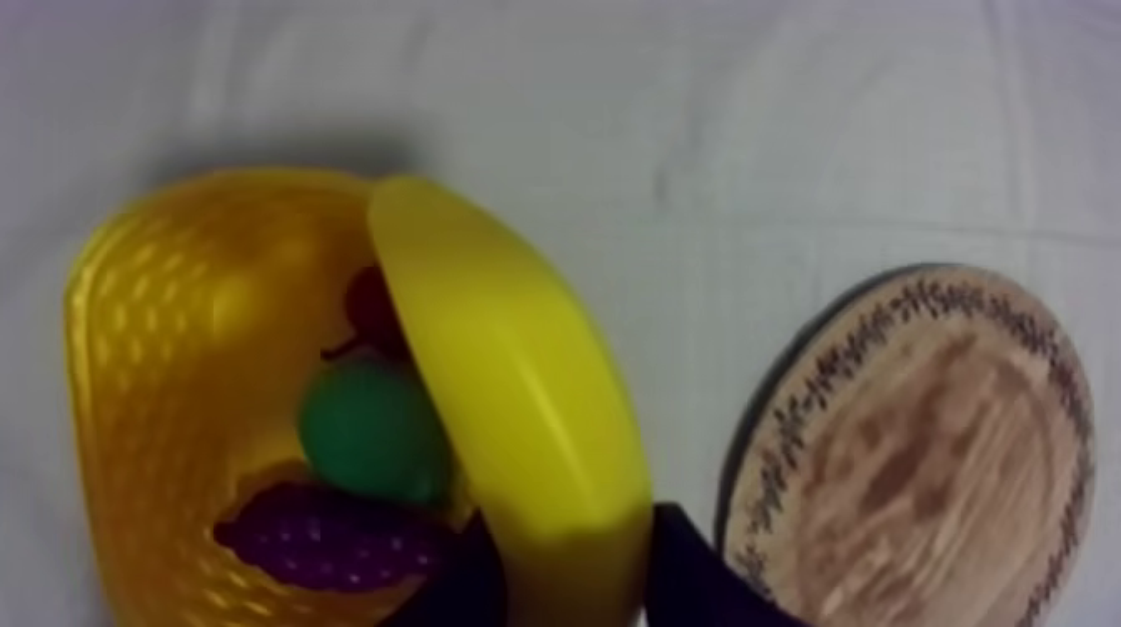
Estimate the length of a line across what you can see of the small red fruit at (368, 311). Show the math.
Real size: about 4.0 cm
Opposite edges: (366, 345), (371, 267)
Apparent size = sqrt((371 - 366)^2 + (345 - 267)^2) = 78 px
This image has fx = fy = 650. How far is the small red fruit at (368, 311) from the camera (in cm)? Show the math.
Distance = focal length * real size / apparent size = 650 * 4.0 / 78 = 33.3 cm
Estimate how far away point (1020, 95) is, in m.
0.36
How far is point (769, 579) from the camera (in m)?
0.35
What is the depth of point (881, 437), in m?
0.35
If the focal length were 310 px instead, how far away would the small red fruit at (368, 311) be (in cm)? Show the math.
Distance = focal length * real size / apparent size = 310 * 4.0 / 78 = 15.9 cm
